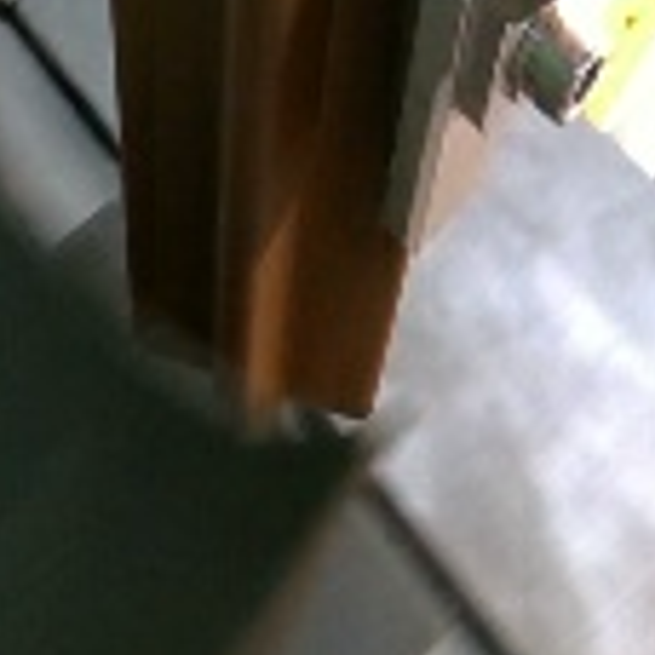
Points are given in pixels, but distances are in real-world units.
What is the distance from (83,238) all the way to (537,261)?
0.226 metres

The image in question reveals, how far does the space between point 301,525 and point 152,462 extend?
2.1 cm

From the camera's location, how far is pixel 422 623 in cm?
19.8

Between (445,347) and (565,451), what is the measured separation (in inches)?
2.11

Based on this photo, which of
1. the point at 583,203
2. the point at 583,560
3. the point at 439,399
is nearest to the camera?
the point at 583,560

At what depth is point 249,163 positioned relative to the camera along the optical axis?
116 mm

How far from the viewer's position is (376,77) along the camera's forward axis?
0.122 metres

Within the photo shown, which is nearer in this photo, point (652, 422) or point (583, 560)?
point (583, 560)

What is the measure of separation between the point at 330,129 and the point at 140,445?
0.043 metres

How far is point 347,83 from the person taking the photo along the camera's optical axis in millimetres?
123

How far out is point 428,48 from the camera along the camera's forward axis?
10.8cm

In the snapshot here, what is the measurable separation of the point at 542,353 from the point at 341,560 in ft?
0.639

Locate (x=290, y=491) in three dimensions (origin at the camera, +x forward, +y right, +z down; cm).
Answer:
(10.3, -0.4, 1.4)

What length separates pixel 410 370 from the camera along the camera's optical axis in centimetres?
36.2

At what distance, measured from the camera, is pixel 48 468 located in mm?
118

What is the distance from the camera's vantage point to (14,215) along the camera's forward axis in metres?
0.124

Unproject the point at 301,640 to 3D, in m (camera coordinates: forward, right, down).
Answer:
(0.194, -0.006, 0.049)

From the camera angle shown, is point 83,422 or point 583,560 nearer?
point 83,422

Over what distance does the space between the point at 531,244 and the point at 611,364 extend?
0.053 metres

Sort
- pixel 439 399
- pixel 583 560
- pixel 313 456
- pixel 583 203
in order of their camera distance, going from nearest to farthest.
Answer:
pixel 313 456 → pixel 583 560 → pixel 439 399 → pixel 583 203

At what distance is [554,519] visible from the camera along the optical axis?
341mm

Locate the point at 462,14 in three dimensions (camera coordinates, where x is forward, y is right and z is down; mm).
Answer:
(102, 15, -27)
